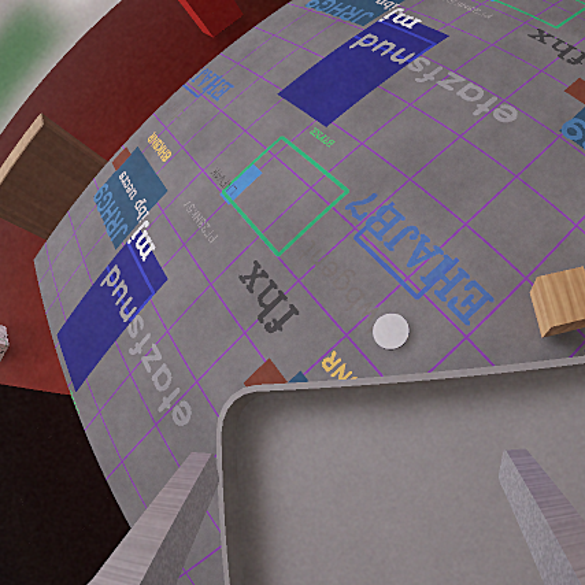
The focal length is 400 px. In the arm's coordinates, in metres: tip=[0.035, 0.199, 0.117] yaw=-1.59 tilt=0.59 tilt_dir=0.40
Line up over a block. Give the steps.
Block: at (563, 302)
Going straight down, the gripper lands at: (411, 446)
Gap right in the picture ≈ 0.088 m
Gap up in the picture ≈ 0.071 m
Picture right, in the arm's axes = (cos(yaw), sin(yaw)) = (cos(-1.59), sin(-1.59)) = (-0.019, -1.000)
Picture up, in the arm's axes = (-sin(yaw), cos(yaw)) = (1.000, -0.019)
Move = gap right * picture right + gap up * picture up = 0.088 * (-0.019, -1.000) + 0.071 * (1.000, -0.019) = (0.069, -0.089) m
Target = tip + move = (0.035, 0.199) + (0.069, -0.089) = (0.104, 0.110) m
Length of the move = sqrt(0.069^2 + (-0.089)^2) = 0.113 m
Lined up before the move (within 0.02 m)? 0.113 >= 0.02, so no
